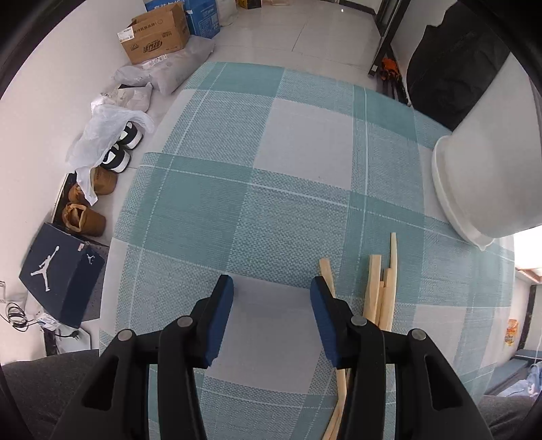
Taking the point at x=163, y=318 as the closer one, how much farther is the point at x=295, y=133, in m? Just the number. 0.029
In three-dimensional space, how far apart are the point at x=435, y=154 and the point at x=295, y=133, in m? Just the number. 0.128
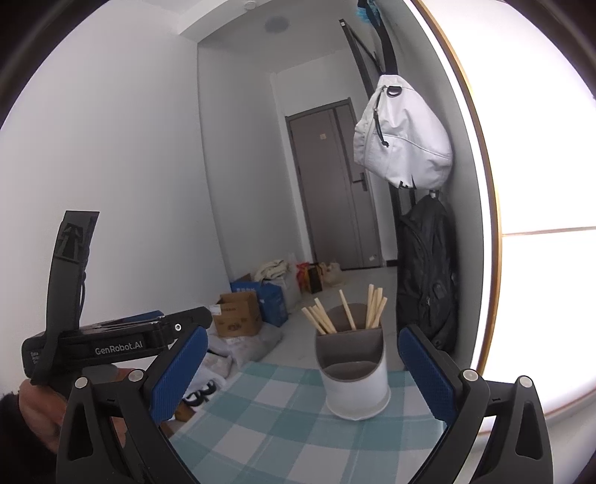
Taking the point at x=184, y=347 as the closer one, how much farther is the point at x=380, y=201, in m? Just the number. 2.302
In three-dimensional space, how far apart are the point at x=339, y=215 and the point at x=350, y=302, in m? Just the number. 1.186
